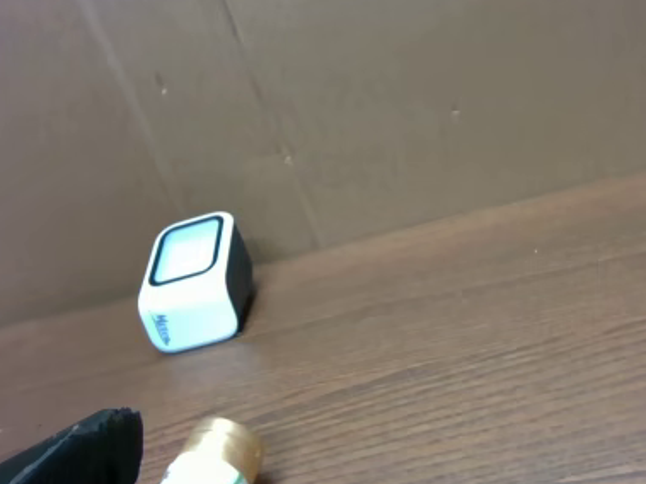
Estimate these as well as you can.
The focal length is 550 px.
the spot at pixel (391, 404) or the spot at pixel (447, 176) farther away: the spot at pixel (447, 176)
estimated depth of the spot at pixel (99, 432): 9.0 centimeters
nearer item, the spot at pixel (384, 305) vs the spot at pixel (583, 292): the spot at pixel (583, 292)
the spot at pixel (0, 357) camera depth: 70.6 centimeters
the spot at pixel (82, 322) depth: 71.3 centimeters
